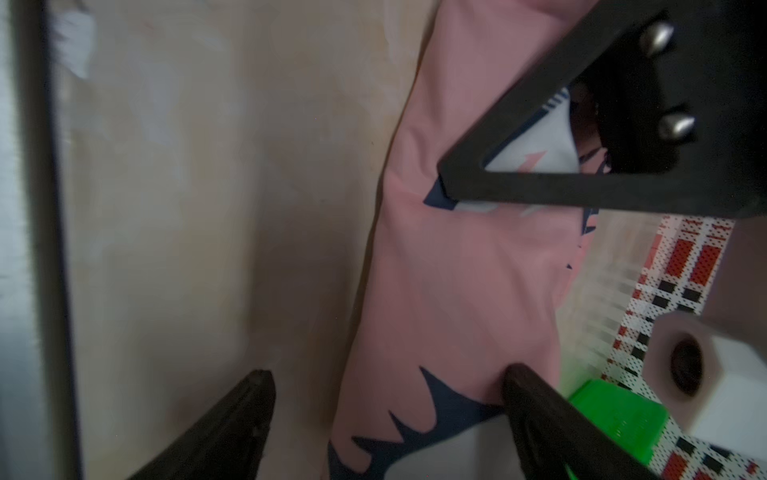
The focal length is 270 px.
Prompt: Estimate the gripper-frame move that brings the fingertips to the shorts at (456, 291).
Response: right by 2.6 centimetres, up by 2.6 centimetres, forward by 2.0 centimetres

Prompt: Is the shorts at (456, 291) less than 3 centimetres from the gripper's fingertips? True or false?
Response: false

